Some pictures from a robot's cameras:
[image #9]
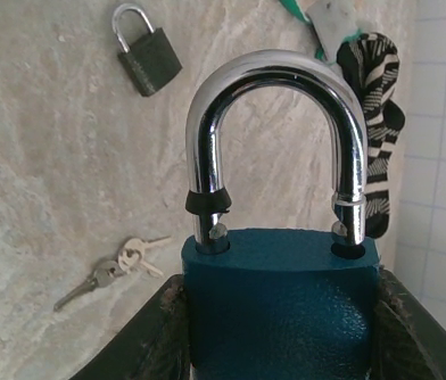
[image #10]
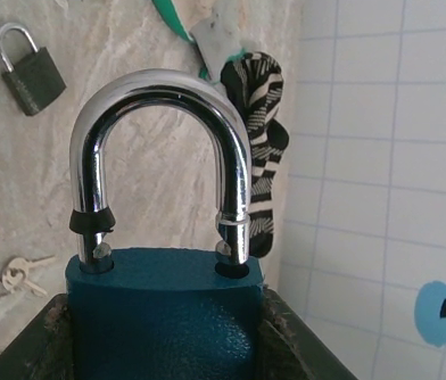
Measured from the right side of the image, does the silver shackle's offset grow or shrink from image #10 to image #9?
shrink
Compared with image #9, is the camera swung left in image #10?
no
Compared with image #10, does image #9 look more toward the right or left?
left
